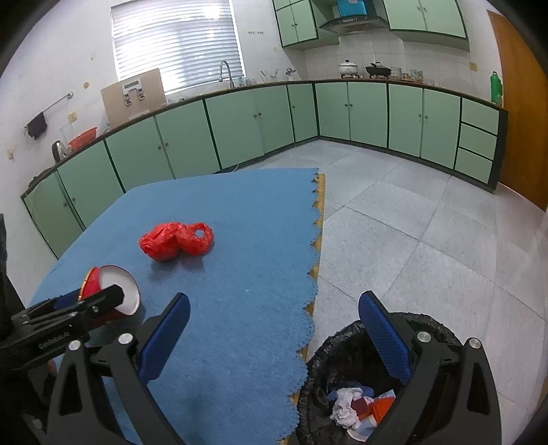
Can the camera see the bin right now?
yes
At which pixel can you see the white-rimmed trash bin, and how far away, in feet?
can't see any white-rimmed trash bin
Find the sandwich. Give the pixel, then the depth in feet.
no sandwich in this image
